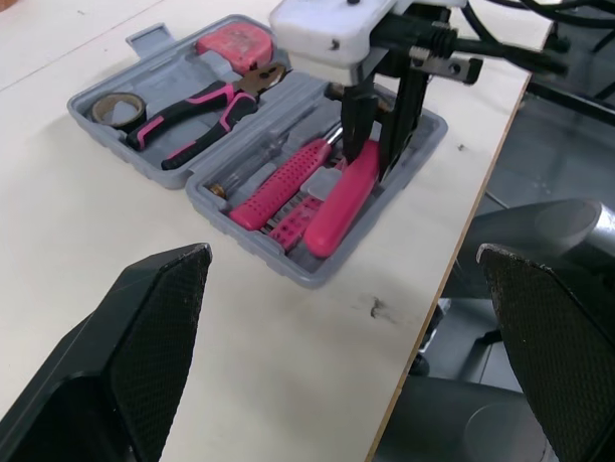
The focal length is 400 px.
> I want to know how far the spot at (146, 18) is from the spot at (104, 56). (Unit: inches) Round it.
3
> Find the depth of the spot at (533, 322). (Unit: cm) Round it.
8
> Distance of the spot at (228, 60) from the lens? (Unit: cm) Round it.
35
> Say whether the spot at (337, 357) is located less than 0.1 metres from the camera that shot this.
nope
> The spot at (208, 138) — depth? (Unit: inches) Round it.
12
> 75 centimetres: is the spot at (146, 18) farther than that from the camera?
nope
